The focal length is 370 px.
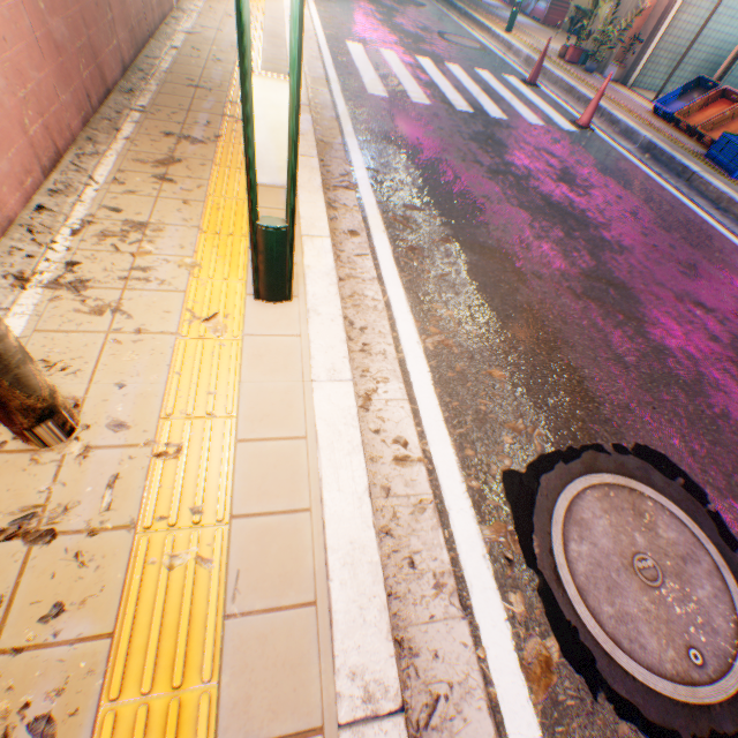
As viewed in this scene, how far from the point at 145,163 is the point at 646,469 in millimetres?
4334

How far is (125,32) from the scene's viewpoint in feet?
12.9

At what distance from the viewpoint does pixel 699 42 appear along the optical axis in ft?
30.3

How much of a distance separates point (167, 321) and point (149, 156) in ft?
6.48

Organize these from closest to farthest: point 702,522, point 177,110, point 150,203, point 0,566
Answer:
point 0,566
point 702,522
point 150,203
point 177,110

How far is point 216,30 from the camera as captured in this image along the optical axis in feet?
18.9

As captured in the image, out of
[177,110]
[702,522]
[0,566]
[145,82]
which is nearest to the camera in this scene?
[0,566]

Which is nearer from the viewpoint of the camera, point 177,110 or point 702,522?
point 702,522

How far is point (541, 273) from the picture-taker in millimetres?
3555

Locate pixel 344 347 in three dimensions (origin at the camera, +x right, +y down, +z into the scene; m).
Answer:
(-0.15, -0.13, 2.20)

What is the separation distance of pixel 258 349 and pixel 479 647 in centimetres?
176

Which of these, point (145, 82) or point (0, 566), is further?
point (145, 82)

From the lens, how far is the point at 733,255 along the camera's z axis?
15.5ft

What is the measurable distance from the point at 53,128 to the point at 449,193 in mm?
3588

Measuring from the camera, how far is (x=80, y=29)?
3.02 metres

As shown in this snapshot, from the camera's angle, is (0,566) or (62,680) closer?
(62,680)

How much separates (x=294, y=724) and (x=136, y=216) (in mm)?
2963

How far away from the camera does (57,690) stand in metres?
1.12

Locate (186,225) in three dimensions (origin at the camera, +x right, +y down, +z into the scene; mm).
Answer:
(-1302, -1023, 2629)

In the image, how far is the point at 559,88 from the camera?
29.0ft

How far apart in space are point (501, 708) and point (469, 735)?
6.5 inches

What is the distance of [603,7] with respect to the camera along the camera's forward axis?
9.19 metres

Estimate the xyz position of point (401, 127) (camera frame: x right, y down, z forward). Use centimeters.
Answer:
(47, -346, 529)
